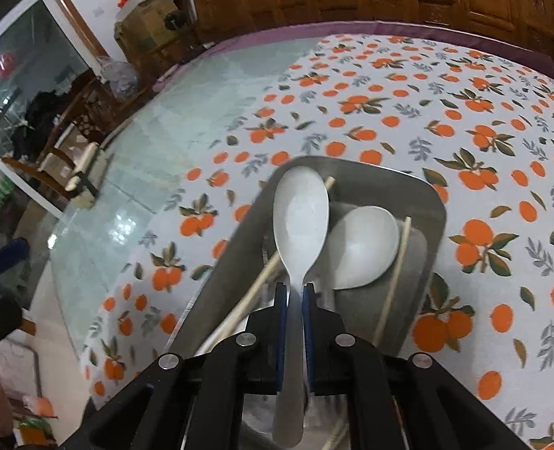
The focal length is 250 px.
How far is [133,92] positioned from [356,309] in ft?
6.077

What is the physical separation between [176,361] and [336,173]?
0.155m

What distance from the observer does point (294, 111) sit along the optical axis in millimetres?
308

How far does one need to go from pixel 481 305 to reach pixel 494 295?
0.046 feet

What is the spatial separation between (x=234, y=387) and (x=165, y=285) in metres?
0.207

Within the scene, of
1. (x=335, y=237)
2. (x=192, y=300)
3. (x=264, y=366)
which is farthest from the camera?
(x=335, y=237)

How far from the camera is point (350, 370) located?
0.214ft

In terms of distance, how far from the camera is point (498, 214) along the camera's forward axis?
14.6 cm

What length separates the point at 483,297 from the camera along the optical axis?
0.125 meters

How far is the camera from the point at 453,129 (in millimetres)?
204

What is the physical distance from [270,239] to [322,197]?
5.6cm

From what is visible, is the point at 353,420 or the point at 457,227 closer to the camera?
the point at 353,420

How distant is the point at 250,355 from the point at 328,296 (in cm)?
9.6

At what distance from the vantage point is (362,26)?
2.364ft

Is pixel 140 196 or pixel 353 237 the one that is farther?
pixel 140 196

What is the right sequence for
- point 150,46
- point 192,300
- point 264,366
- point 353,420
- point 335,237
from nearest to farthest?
point 353,420 < point 264,366 < point 192,300 < point 335,237 < point 150,46

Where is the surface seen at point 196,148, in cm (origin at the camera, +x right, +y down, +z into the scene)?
(-12.5, -11.9, 36.0)

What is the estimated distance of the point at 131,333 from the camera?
0.221 m

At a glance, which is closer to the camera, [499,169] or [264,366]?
[264,366]

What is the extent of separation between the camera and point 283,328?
0.294 ft

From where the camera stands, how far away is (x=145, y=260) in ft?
0.871

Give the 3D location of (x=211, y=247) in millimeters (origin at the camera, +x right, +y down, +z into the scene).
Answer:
(-64, 21, 237)

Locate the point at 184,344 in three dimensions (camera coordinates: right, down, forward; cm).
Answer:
(-6.4, 8.0, 14.6)
